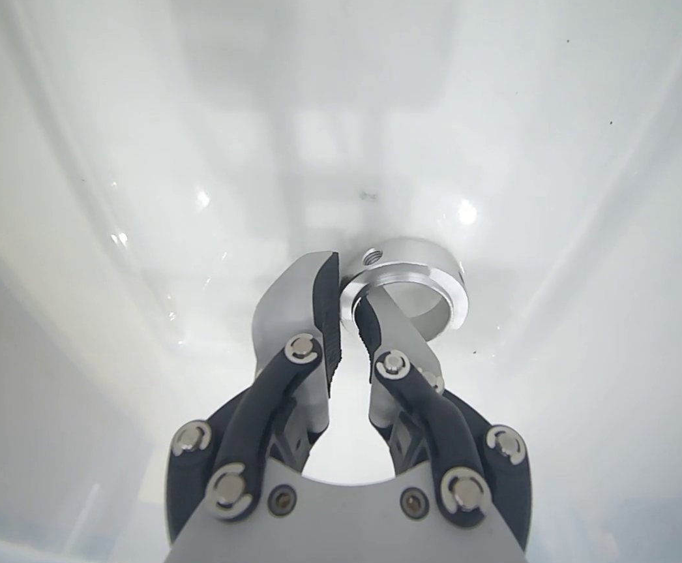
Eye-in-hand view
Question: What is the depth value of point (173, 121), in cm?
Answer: about 8.8 cm

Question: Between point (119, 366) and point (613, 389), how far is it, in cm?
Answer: about 29.6 cm

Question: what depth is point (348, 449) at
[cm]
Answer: about 24.4 cm

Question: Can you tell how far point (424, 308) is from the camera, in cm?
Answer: about 12.9 cm

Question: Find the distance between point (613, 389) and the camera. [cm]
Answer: about 18.0 cm

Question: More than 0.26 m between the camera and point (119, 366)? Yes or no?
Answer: no

